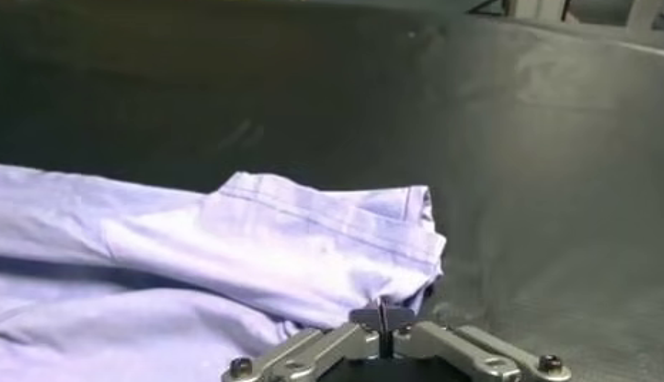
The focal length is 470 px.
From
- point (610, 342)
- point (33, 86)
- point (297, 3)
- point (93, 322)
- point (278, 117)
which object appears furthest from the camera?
point (297, 3)

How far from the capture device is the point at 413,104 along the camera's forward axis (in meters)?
0.41

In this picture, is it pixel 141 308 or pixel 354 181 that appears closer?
pixel 141 308

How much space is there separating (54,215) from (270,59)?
0.886 feet

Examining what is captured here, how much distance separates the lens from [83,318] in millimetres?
266

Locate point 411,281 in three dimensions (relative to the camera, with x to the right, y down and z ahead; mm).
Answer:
(45, 51, 261)

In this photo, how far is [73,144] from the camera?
1.330 ft

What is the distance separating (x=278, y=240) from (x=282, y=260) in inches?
0.61

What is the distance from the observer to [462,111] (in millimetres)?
396

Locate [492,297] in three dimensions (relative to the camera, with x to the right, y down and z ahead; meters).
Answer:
(0.092, 0.061, 0.261)

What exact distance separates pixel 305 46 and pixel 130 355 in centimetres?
35.7

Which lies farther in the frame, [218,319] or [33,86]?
[33,86]

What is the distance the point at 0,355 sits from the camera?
26.4 centimetres

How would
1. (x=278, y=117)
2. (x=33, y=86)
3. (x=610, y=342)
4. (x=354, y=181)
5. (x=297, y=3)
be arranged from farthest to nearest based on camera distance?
1. (x=297, y=3)
2. (x=33, y=86)
3. (x=278, y=117)
4. (x=354, y=181)
5. (x=610, y=342)

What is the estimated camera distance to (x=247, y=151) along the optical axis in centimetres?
37.9

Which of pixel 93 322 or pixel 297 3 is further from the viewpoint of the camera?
pixel 297 3

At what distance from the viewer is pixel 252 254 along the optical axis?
0.899 ft

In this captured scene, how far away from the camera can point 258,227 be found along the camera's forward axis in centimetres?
28.6

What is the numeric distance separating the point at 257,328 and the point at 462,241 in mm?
136

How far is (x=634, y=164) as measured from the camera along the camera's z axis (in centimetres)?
33.2

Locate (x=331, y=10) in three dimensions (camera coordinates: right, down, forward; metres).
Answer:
(0.000, -0.215, 0.567)

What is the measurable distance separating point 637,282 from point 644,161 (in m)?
0.12

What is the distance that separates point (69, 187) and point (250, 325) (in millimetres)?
165
